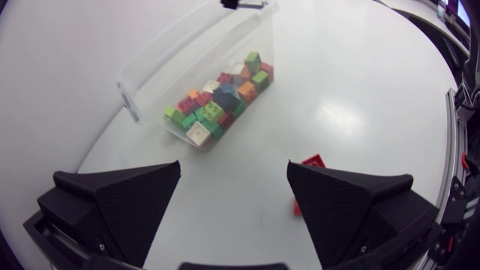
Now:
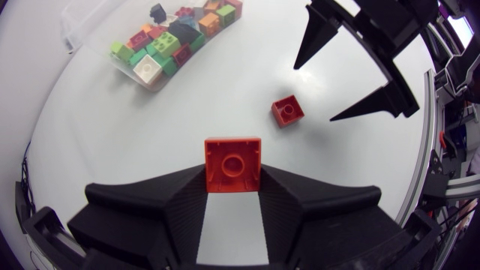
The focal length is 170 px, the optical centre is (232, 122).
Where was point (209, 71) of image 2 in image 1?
[251, 133]
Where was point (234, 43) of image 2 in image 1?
[270, 105]
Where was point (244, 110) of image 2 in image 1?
[281, 166]
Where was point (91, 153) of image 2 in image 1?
hidden
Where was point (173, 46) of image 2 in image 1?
[219, 115]
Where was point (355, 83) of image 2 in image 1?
[379, 127]
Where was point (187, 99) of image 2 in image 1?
[233, 158]
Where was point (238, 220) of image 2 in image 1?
[273, 256]
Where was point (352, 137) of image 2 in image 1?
hidden
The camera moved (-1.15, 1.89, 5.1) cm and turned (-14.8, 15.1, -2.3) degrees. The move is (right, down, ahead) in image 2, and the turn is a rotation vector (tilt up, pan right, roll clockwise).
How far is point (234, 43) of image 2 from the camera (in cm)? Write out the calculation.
In image 1: (270, 105)
Lens distortion: too large to triangulate
Depth by eye ≈ 26.8 cm
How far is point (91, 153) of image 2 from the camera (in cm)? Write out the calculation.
In image 1: hidden, so can't triangulate
Depth by eye ≈ 22.9 cm
